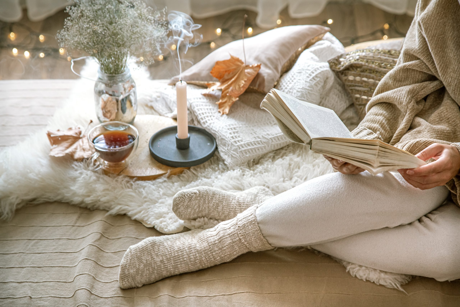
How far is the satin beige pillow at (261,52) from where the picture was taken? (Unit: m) Depth: 1.396 m.
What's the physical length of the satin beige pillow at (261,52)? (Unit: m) It's 0.415 m long.
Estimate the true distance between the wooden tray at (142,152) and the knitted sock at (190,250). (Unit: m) The distance is about 0.323 m.
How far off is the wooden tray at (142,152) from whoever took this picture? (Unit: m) I'd say 1.312 m.
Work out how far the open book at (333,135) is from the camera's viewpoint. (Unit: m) 0.954 m, roughly.
